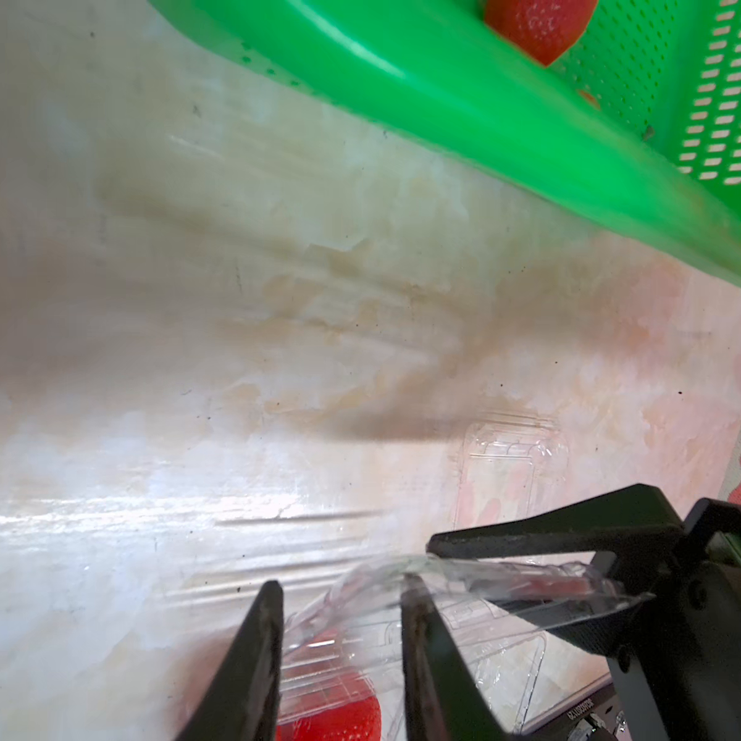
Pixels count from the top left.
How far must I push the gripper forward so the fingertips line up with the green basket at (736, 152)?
approx. 194 millimetres
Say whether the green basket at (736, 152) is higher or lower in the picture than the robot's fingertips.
higher
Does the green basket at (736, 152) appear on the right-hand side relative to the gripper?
yes
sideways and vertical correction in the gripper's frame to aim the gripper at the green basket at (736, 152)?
right by 223 millimetres; up by 82 millimetres
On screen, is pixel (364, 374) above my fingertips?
yes
